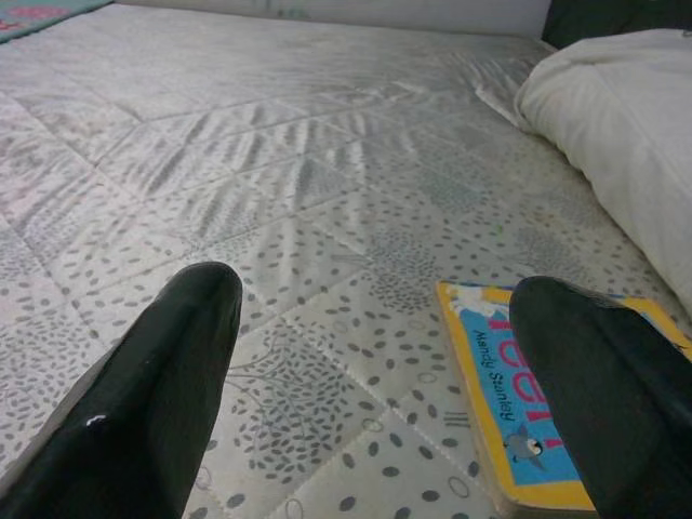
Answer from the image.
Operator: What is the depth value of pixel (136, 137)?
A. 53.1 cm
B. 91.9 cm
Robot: A
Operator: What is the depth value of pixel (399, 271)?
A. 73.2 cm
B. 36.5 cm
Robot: B
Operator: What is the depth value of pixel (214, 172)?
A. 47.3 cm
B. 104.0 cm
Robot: A
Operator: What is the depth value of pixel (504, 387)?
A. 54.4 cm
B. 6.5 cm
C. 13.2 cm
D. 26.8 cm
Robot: D
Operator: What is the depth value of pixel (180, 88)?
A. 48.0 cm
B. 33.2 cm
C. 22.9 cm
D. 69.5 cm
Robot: D
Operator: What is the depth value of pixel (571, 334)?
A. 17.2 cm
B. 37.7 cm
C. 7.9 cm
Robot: C
